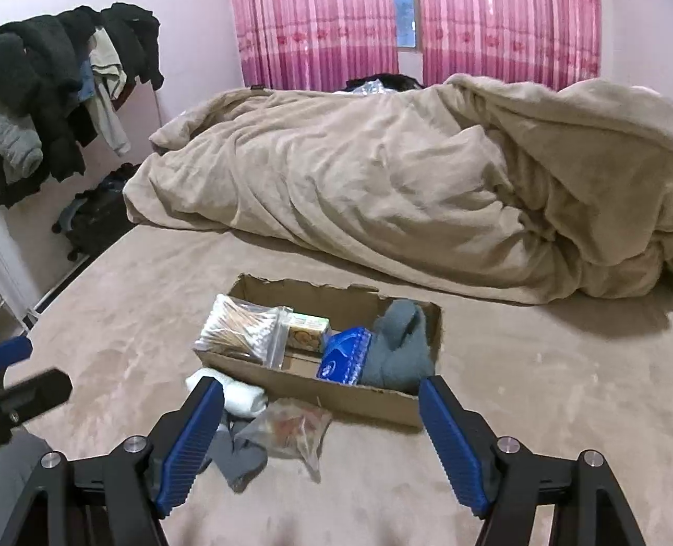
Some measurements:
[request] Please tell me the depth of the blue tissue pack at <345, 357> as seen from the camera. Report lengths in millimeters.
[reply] 316
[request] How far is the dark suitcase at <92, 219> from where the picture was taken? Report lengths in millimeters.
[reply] 1138
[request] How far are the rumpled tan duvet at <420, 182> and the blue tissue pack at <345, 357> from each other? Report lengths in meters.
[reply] 0.256
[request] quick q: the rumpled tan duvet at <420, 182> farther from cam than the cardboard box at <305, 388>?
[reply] yep
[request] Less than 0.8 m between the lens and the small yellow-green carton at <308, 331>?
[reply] yep
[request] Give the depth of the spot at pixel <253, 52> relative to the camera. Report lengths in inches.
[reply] 90.5
